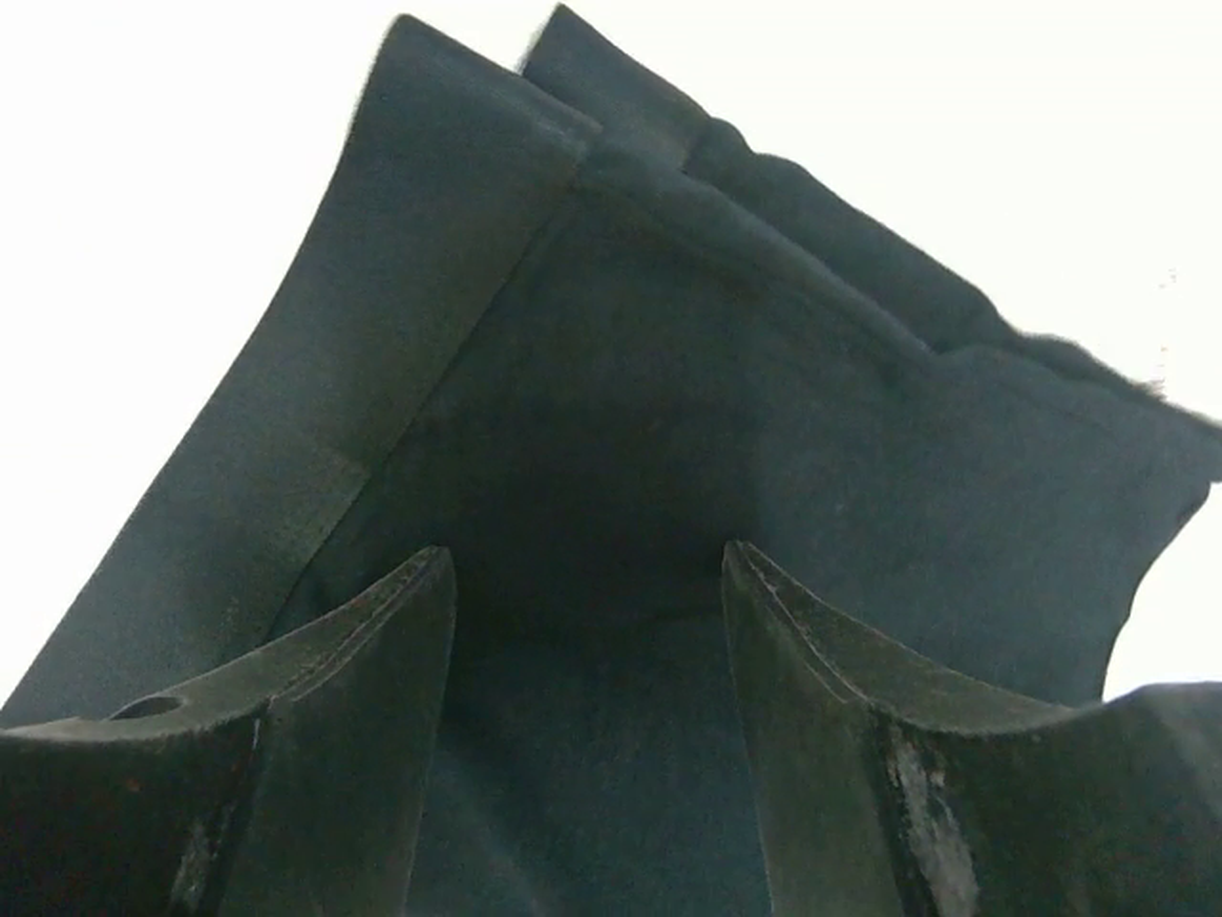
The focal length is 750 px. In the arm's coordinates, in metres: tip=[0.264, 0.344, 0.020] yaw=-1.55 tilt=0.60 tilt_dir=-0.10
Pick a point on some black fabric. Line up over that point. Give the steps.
Black fabric: at (575, 65)
Where the gripper would land: (585, 561)
Error right in the image ≈ 0.000 m
Error up in the image ≈ 0.090 m
Image right, in the arm's axes = (cos(yaw), sin(yaw)) = (cos(-1.55), sin(-1.55)) = (0.021, -1.000)
Image up, in the arm's axes = (-sin(yaw), cos(yaw)) = (1.000, 0.021)
Move = error right × image right + error up × image up = 0.000 × (0.021, -1.000) + 0.090 × (1.000, 0.021) = (0.090, 0.002) m
New position = tip + move = (0.264, 0.344) + (0.090, 0.002) = (0.354, 0.346) m
Distance to move = √(0.090² + 0.002²) = 0.090 m
Lined up already (within 0.02 m)? 0.090 ≥ 0.02, so no
